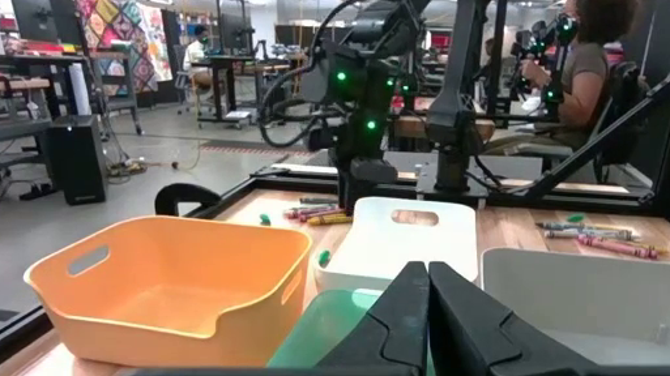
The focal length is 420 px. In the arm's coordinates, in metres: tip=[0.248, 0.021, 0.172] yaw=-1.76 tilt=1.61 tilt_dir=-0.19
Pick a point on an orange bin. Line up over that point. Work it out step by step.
Orange bin: at (167, 285)
Going straight down, the gripper lands: below the picture
Offset right in the picture ≈ -0.245 m
Offset up in the picture ≈ 0.305 m
Picture right, in the arm's axes = (cos(yaw), sin(yaw)) = (cos(-1.76), sin(-1.76)) = (-0.188, -0.982)
Picture up, in the arm's axes = (-sin(yaw), cos(yaw)) = (0.982, -0.188)
Move = offset right * picture right + offset up * picture up = -0.245 * (-0.188, -0.982) + 0.305 * (0.982, -0.188) = (0.346, 0.183) m
New position = tip + move = (0.248, 0.021) + (0.346, 0.183) = (0.594, 0.204) m
Length of the move = sqrt(0.346^2 + 0.183^2) = 0.391 m
Lined up already (within 0.02 m)? 0.391 >= 0.02, so no
